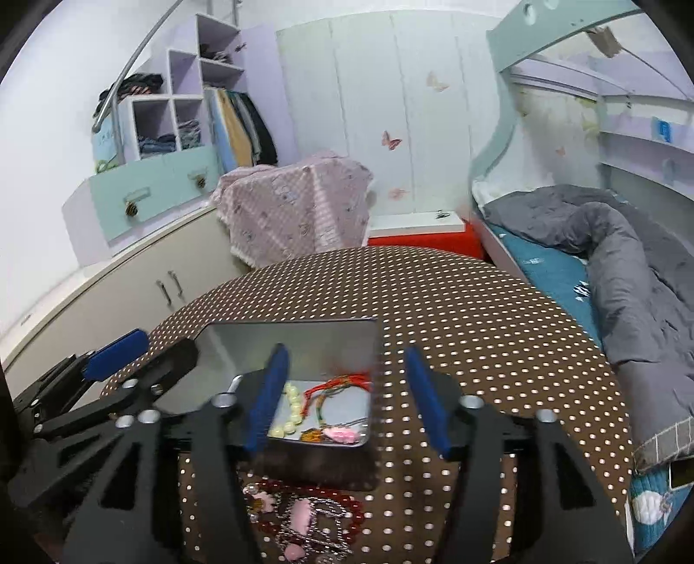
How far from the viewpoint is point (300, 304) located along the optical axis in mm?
332

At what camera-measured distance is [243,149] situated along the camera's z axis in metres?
1.22

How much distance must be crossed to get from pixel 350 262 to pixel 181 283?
750mm

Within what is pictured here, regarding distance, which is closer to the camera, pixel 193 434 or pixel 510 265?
pixel 193 434

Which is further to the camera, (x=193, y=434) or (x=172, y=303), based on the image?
(x=172, y=303)

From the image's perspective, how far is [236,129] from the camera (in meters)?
1.16

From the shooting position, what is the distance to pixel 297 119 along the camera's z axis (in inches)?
58.52

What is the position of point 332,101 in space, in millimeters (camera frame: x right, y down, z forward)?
(-85, -1140, 1403)

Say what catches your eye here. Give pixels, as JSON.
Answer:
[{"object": "tin", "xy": [291, 345]}]

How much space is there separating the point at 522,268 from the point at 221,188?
129.8cm

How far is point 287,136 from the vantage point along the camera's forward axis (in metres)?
1.48

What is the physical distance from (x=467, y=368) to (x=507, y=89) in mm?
1794

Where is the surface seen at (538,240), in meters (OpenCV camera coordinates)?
(0.838, -0.186, 0.940)

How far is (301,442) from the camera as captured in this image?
102 mm

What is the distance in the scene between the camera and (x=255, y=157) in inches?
52.17

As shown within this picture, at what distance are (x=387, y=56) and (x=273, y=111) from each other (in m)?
0.81

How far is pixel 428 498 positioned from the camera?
0.12 metres

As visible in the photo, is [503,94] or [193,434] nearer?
[193,434]
